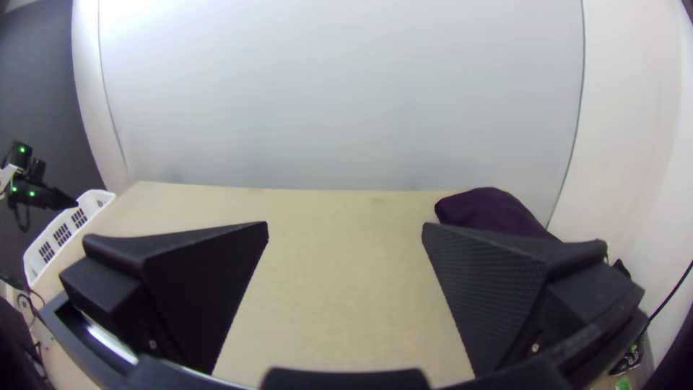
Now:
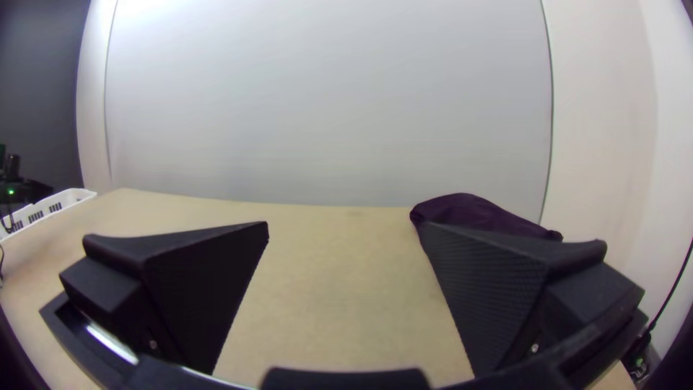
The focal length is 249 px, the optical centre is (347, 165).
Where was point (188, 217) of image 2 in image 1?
[207, 212]
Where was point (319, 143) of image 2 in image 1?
[337, 121]
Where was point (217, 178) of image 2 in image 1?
[232, 156]
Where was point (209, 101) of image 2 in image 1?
[215, 79]
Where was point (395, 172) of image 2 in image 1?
[417, 153]
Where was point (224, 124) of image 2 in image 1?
[233, 103]
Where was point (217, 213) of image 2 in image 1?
[236, 205]
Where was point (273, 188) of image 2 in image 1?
[291, 166]
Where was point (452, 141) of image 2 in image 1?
[477, 123]
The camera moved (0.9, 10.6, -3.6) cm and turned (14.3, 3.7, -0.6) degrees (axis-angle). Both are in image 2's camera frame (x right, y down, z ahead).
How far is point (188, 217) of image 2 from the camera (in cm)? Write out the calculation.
In image 1: (207, 212)
Lens distortion: too large to triangulate
Depth ≈ 47.7 cm
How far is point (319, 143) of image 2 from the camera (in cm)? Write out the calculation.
In image 1: (337, 121)
Lens distortion: small
Corrected for the turn = (337, 121) rotated by (-14.3, -3.7, 0.6) degrees = (321, 183)
Disparity in y = 183 − 143 = 40 px
Pixels from centre = 183 − 165 = 18 px
Depth = (focal length × move down − pixels from centre × move ahead) ÷ disparity = (249 × 10.6 − 18 × (-3.6)) ÷ 40 = (2639.4 − (-64.8)) ÷ 40 = 2704.2 ÷ 40 = 67.6 cm
